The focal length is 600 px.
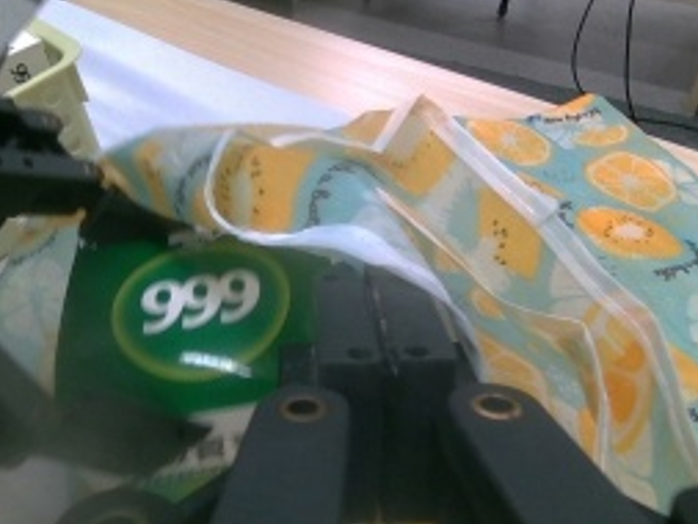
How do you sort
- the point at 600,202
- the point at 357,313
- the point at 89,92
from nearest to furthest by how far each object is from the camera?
the point at 357,313 → the point at 600,202 → the point at 89,92

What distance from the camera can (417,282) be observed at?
0.11 metres

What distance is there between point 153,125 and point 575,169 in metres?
0.26

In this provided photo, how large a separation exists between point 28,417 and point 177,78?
1.157 ft

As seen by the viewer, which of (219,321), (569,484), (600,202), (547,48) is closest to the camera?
(569,484)

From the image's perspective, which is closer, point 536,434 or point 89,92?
point 536,434

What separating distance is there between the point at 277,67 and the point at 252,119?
8.6 centimetres

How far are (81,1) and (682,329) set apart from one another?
0.55 m

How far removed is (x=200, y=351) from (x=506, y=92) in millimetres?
326

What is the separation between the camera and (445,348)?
0.269 ft

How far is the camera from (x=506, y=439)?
6.5 cm

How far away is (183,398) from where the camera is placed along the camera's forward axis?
6.03 inches

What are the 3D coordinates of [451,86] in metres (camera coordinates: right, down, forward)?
(0.069, -0.120, 0.421)

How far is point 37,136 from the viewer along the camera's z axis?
0.581 ft

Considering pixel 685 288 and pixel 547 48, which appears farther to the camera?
pixel 547 48

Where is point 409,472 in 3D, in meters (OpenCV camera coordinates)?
(0.008, 0.028, 0.080)

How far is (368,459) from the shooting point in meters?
0.08

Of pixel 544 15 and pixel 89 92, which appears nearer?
pixel 89 92

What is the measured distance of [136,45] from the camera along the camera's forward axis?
1.476 ft

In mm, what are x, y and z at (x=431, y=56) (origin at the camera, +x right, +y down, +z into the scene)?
(217, -548, 1628)

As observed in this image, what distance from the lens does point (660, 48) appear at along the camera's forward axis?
5.154 feet

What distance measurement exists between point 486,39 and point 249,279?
1652mm

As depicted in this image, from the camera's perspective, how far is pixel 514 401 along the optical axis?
0.237 ft
